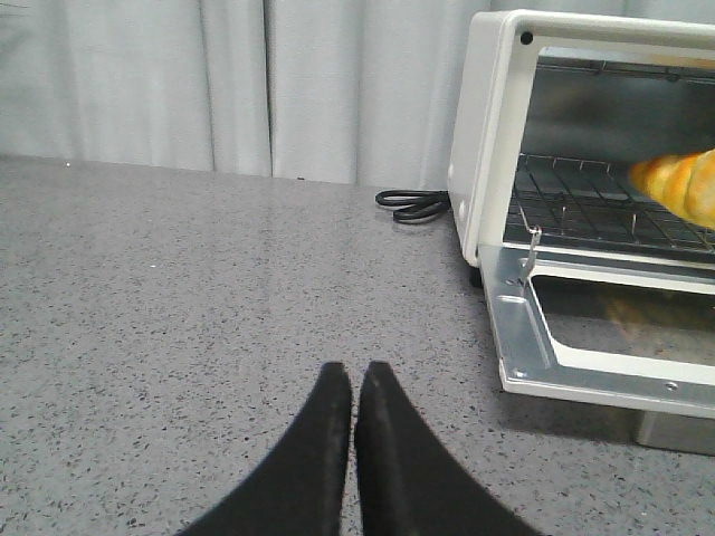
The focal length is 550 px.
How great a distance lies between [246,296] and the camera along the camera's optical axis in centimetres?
40.1

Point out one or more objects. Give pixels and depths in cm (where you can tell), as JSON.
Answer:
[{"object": "oven", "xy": [484, 124], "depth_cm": 38.4}, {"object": "black power cord", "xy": [411, 204]}]

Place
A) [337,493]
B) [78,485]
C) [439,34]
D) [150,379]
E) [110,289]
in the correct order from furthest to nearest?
1. [439,34]
2. [110,289]
3. [150,379]
4. [78,485]
5. [337,493]

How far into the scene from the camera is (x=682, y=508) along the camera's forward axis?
0.819ft

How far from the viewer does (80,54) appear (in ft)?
2.09

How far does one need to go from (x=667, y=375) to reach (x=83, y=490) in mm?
277

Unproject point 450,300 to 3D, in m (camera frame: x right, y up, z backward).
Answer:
(0.070, -0.042, -0.417)

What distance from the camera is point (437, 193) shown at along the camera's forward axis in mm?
609

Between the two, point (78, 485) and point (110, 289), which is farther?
point (110, 289)

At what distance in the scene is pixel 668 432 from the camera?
0.28m

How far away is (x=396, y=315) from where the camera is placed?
390mm

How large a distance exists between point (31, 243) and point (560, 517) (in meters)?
0.44

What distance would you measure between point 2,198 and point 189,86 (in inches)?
8.96

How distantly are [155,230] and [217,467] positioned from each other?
0.30m

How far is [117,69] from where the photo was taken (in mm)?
642

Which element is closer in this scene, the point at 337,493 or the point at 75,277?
the point at 337,493

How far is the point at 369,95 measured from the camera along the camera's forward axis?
645 millimetres

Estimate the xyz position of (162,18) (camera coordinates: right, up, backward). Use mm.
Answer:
(-217, 252, -616)
